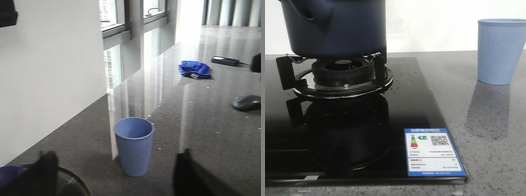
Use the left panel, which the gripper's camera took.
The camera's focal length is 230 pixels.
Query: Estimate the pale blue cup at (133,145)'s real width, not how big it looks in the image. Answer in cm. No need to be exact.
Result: 7 cm
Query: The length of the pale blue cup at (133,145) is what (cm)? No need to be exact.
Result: 12 cm
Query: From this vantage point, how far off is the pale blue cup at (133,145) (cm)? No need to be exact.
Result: 43 cm
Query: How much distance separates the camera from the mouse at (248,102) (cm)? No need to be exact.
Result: 71 cm
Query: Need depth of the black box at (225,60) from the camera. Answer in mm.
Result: 1135 mm
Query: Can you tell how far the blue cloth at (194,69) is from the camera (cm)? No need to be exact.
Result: 101 cm
